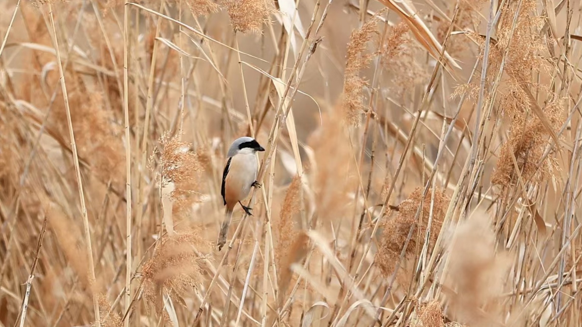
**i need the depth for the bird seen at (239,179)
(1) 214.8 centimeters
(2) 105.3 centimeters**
2

